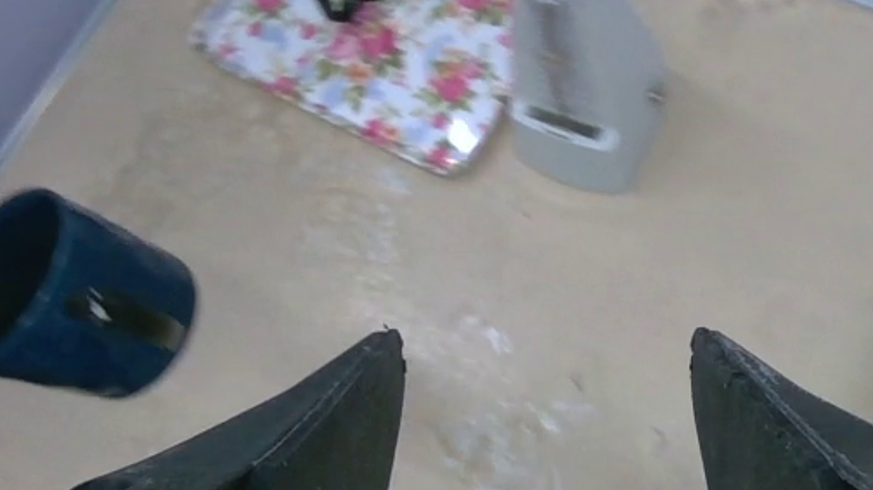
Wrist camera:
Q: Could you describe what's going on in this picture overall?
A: A beige surface with some pale, worn-looking marks is seen from above, between two dark gripper fingers. A dark blue mug lies on its side at the left, and near the top are a flat white item with a colourful flower print and a pale grey object with a slot in it. The picture is a little blurry.
Q: how far sideways is the mug at (71, 291) from the tool tip
A: 214 millimetres to the left or so.
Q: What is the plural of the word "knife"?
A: Knives
Q: What's the remaining forward stroke to the mug at (71, 291)?
A: Around 136 millimetres forward.
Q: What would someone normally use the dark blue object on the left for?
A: Holding drinks
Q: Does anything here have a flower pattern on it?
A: Yes, the flat white item near the top is covered in flowers.
